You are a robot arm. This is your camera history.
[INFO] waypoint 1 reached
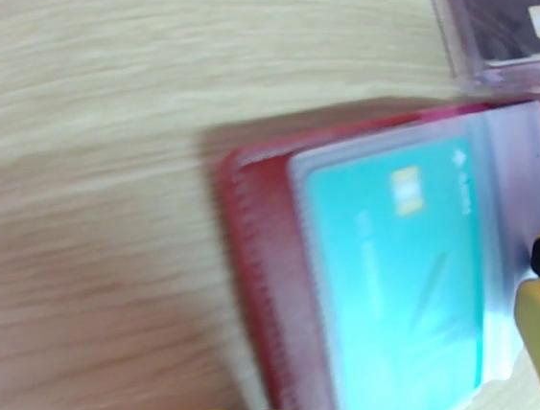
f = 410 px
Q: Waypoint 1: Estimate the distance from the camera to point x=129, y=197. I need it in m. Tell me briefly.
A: Point x=129, y=197 appears at a camera distance of 0.081 meters.
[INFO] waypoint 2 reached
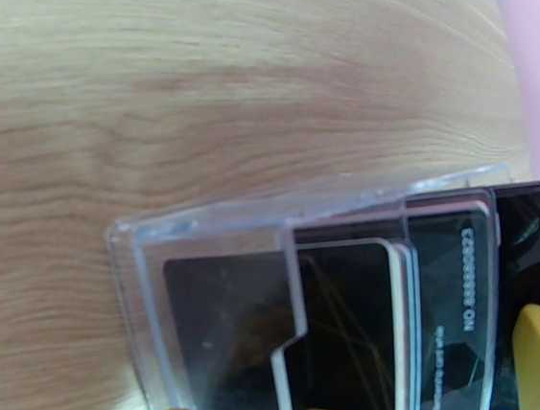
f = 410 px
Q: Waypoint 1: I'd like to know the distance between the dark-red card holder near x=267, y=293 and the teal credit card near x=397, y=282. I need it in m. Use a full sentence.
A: A string stretched from the dark-red card holder near x=267, y=293 to the teal credit card near x=397, y=282 would measure 0.036 meters.
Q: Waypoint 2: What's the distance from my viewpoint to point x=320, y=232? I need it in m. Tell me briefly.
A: Looking through the camera, point x=320, y=232 is about 0.084 meters away.
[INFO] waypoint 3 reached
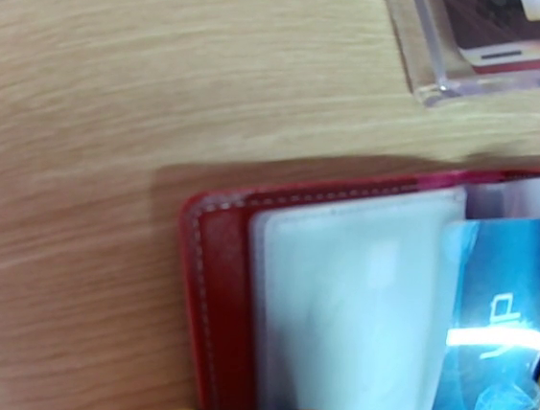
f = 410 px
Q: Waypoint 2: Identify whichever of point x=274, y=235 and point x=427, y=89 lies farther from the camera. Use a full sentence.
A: Seen from the camera, of point x=274, y=235 and point x=427, y=89 the further one is point x=427, y=89.
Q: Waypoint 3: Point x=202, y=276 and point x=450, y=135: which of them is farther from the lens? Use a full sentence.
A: Between point x=450, y=135 and point x=202, y=276, the one that lies farther from the camera is point x=450, y=135.
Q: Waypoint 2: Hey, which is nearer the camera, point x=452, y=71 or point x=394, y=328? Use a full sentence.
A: Of point x=452, y=71 and point x=394, y=328, the camera is closer to point x=394, y=328.
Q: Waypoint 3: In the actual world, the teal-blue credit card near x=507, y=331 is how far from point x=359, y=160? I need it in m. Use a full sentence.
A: The estimated distance from point x=359, y=160 to the teal-blue credit card near x=507, y=331 is 0.069 meters.
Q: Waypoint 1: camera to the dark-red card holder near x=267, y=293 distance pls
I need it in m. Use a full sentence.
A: The range from the camera to the dark-red card holder near x=267, y=293 is 0.090 meters.
